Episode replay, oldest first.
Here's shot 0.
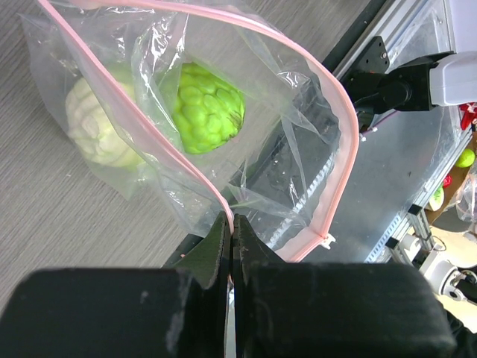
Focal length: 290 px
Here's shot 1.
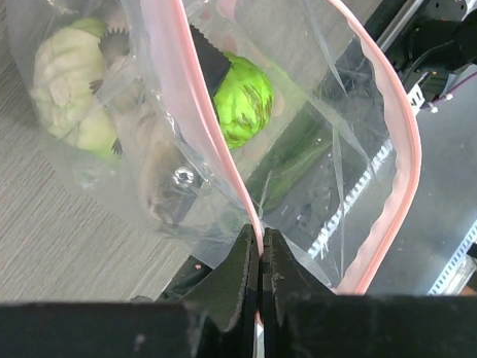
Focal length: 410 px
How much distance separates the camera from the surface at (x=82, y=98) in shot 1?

~268 millimeters

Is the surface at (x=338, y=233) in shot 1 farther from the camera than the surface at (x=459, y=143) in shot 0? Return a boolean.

false

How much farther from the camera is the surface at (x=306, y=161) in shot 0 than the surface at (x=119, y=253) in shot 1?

120 millimeters

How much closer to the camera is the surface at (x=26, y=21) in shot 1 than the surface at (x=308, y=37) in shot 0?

122 millimeters

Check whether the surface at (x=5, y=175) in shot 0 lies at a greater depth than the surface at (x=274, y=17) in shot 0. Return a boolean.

false

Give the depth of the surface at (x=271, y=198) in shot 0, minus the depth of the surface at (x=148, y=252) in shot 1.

91 millimeters

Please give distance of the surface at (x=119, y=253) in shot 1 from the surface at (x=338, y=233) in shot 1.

~294 millimeters

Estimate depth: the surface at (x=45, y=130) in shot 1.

~327 millimeters

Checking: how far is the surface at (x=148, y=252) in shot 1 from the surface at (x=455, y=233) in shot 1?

~580 millimeters

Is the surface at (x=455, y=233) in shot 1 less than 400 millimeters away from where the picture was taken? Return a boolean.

false

